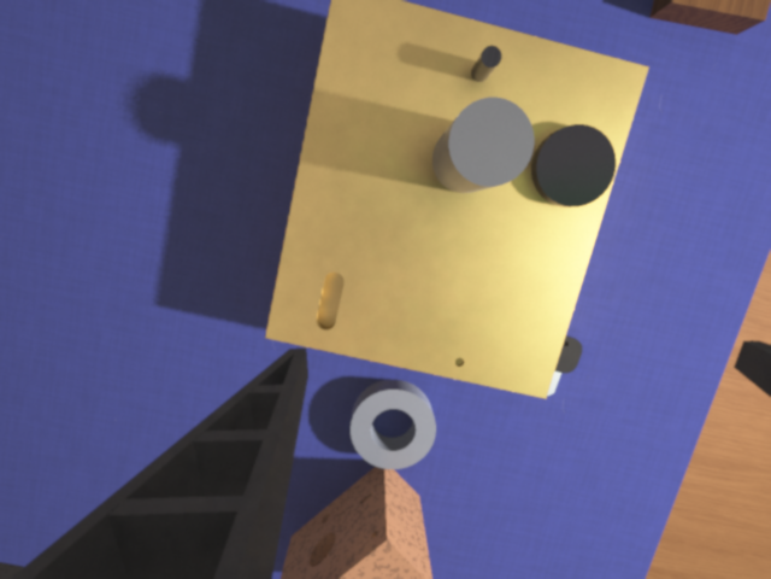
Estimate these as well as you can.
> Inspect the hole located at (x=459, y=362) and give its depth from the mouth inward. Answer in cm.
0.3
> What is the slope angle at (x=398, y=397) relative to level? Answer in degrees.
1
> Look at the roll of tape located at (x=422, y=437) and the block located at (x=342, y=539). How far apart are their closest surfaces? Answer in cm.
0.4
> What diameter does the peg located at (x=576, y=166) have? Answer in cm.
4.4
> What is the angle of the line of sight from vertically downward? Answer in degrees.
10
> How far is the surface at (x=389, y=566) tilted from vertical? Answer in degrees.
90
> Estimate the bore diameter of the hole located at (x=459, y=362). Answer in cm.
0.6
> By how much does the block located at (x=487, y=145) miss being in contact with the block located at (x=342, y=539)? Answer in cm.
9.0
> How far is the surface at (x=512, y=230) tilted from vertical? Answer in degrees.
90
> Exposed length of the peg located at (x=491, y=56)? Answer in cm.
2.4
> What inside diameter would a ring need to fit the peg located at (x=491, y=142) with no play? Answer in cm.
3.8
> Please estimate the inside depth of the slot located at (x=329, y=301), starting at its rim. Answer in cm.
0.9
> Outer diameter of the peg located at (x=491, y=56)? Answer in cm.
1.0
